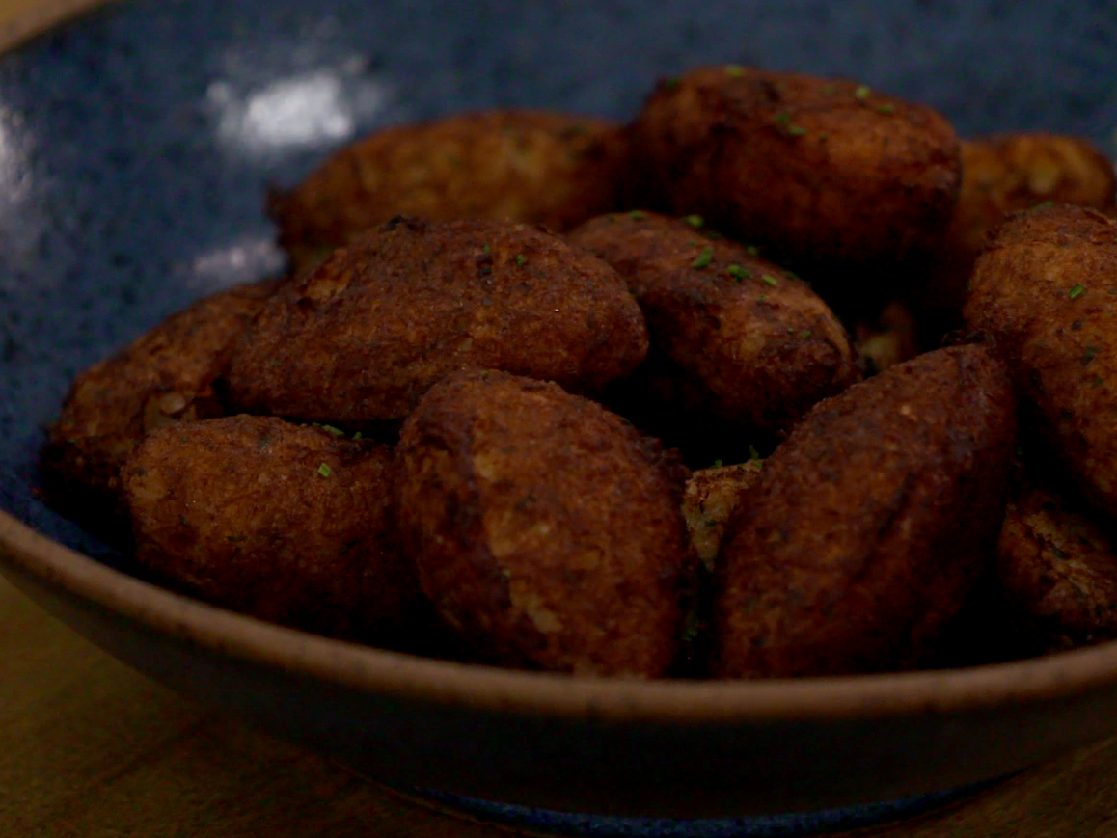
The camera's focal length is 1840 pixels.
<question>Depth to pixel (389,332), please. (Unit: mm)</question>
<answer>275</answer>
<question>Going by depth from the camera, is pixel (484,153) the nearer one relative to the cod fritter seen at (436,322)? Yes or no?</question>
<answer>no</answer>
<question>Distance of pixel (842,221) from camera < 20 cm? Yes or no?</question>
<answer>no</answer>
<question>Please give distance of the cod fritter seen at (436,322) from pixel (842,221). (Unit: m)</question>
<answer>0.079</answer>
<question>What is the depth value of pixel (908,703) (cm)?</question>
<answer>21.0</answer>
